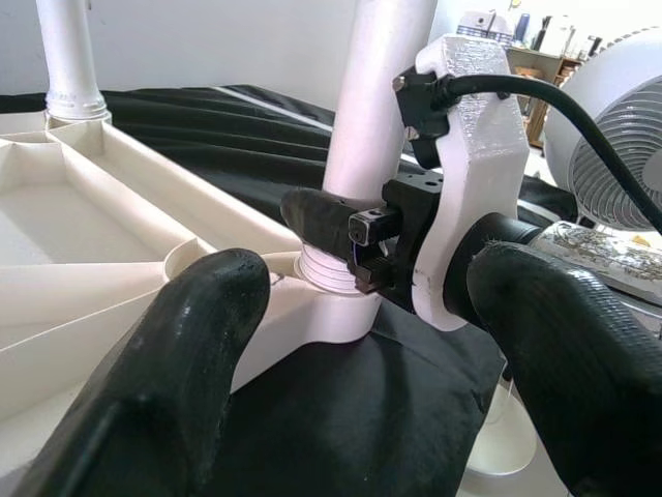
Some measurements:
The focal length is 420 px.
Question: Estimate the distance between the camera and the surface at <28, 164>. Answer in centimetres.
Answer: Approx. 30.8 cm.

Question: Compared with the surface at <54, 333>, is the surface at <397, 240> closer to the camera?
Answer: No.

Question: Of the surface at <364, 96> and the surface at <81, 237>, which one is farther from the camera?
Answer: The surface at <81, 237>.

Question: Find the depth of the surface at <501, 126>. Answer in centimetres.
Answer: Approx. 15.7 cm.

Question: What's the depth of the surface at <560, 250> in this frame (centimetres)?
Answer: Approx. 14.5 cm.

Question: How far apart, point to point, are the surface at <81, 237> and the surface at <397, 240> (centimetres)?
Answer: Approx. 21.9 cm.

